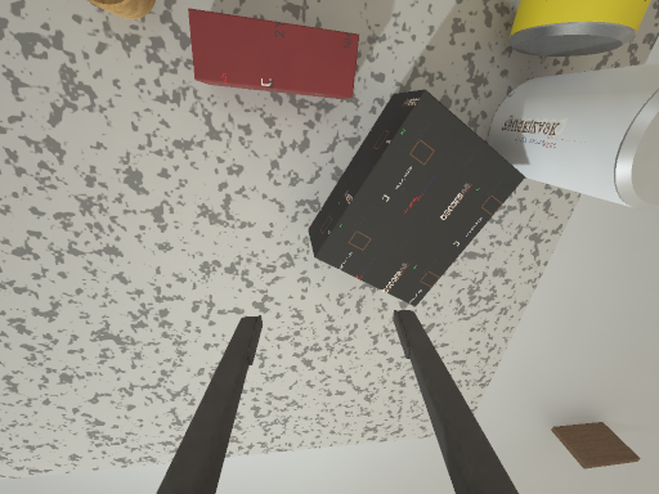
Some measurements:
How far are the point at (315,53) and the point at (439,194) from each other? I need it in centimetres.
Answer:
~11.6 centimeters
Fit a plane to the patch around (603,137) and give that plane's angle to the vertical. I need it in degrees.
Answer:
~0°
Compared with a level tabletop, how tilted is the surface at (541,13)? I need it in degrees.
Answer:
~73°
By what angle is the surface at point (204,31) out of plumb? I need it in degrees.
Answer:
~90°
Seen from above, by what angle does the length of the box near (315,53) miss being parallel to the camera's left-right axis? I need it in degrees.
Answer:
~5°
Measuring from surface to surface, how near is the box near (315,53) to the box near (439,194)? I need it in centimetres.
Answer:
~3.1 centimeters
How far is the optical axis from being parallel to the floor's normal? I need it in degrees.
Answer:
~27°
